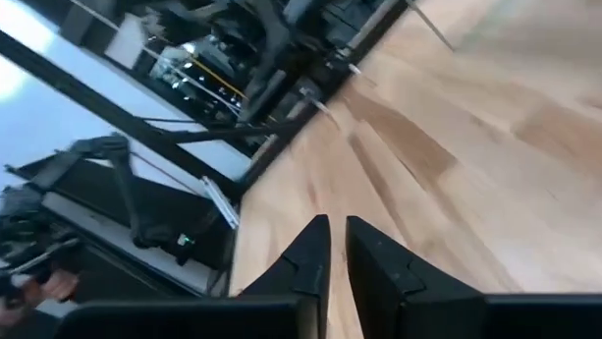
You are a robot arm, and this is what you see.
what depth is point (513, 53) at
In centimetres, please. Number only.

33

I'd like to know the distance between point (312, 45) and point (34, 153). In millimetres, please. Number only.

3118

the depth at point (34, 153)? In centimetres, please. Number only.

278

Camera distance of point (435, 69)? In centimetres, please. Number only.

43

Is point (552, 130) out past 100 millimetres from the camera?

Yep.

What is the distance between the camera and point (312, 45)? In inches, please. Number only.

27

